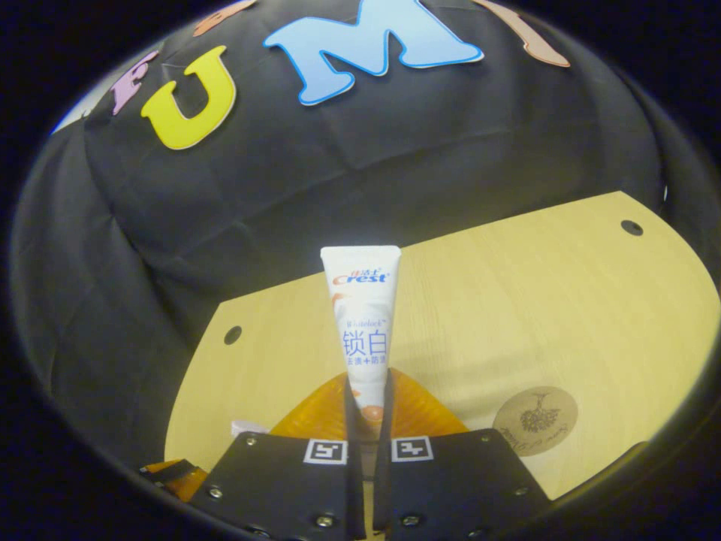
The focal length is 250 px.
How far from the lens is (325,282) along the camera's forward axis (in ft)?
1.574

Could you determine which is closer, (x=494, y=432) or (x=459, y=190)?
(x=494, y=432)

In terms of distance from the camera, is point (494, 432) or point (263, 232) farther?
point (263, 232)

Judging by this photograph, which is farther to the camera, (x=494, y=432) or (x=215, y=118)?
(x=215, y=118)

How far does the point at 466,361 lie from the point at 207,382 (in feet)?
1.508

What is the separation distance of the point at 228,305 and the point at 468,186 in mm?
644

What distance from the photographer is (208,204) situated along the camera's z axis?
1.607 ft

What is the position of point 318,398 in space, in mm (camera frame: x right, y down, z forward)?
(-23, 75, 107)

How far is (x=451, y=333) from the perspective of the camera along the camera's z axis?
0.287 m

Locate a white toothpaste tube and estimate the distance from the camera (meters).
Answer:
(363, 324), 0.108 meters

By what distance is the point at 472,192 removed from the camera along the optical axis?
424mm

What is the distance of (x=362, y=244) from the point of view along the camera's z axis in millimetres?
541

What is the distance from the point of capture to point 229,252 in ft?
1.897

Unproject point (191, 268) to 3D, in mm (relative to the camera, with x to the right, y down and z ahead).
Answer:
(-528, -11, 620)

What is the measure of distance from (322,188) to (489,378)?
46.6cm

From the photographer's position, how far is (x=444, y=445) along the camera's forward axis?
5.8cm

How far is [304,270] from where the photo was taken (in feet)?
1.981

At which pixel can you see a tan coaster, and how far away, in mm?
(535, 421), 144 mm

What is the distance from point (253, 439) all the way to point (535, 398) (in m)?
0.255
